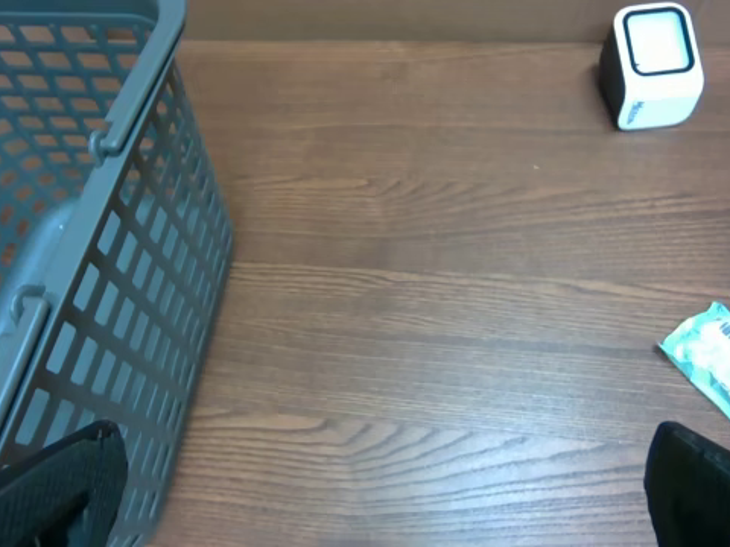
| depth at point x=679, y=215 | 53.3 centimeters. |
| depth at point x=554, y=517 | 41.1 centimeters. |
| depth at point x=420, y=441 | 44.9 centimeters. |
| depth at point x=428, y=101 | 64.3 centimeters. |
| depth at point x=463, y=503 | 42.2 centimeters. |
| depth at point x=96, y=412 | 29.7 centimeters. |
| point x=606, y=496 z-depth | 41.5 centimeters. |
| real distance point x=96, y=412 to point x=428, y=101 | 52.4 centimeters. |
